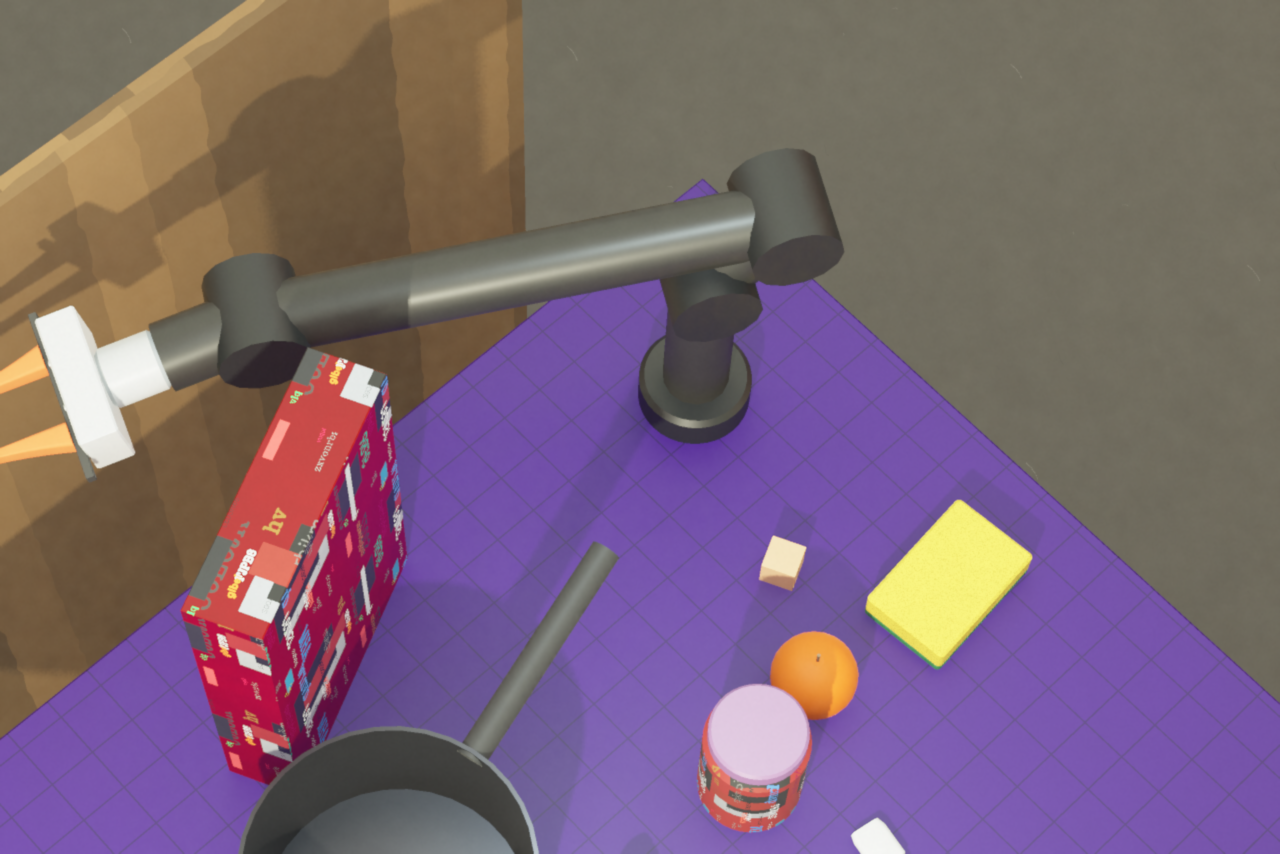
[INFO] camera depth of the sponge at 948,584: 2.02 m
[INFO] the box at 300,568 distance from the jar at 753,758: 0.35 m
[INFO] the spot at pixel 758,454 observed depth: 2.10 m
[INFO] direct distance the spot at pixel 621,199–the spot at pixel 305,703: 1.24 m
